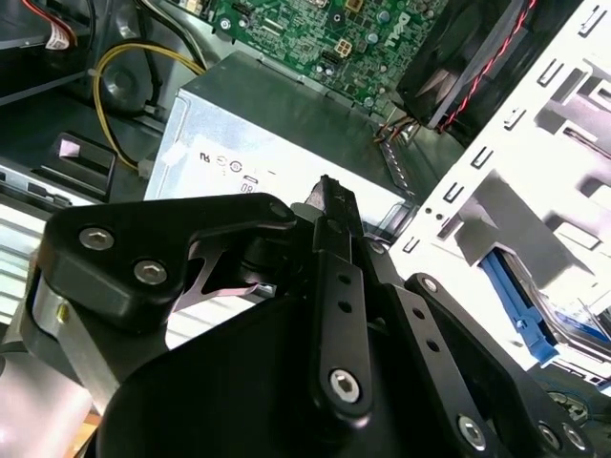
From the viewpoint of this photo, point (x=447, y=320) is 10 centimetres away.
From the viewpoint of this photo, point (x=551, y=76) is 16 centimetres away.
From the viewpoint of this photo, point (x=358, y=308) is 9 centimetres away.
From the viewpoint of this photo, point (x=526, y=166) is 36 centimetres away.
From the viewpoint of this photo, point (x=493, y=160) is 18 centimetres away.
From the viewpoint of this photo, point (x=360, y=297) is 9 centimetres away.
